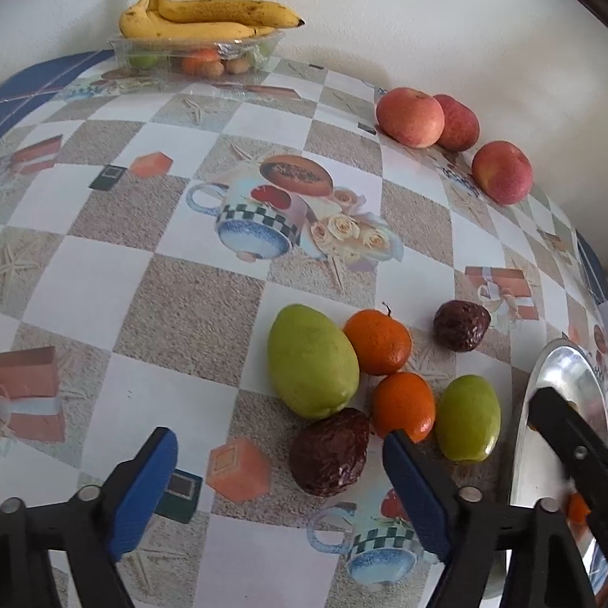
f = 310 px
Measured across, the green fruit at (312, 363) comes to 4 cm.
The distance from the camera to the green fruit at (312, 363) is 12 cm.
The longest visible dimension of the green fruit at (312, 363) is 5 cm.
